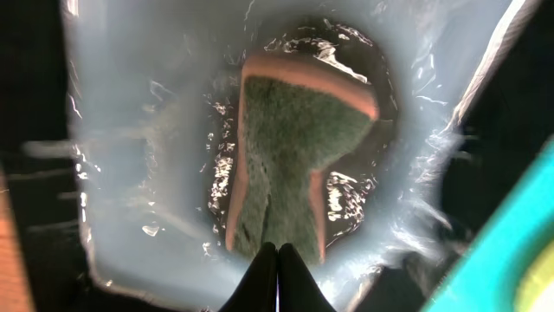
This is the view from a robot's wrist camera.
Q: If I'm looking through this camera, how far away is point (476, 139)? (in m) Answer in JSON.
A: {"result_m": 0.126}
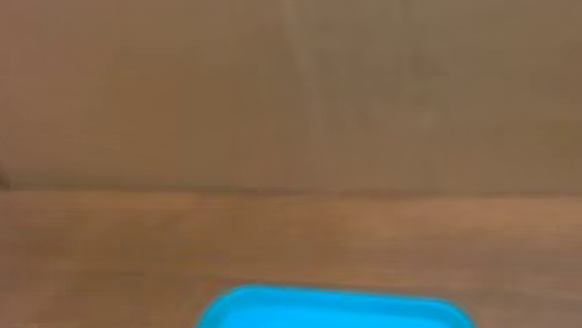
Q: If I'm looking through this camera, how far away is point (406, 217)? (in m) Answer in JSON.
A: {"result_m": 0.699}
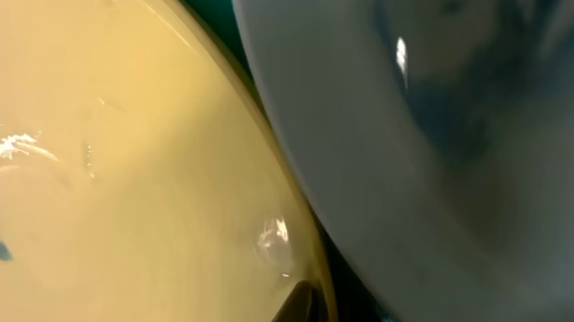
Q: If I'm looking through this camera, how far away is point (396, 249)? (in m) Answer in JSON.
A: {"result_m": 0.086}
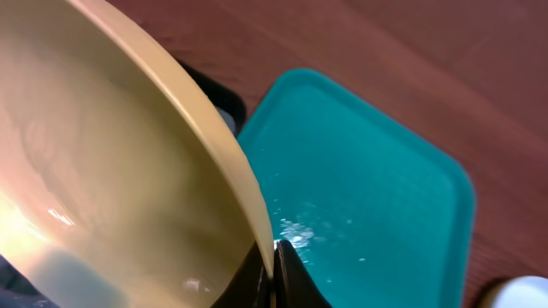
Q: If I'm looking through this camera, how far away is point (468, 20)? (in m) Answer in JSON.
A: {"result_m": 0.405}
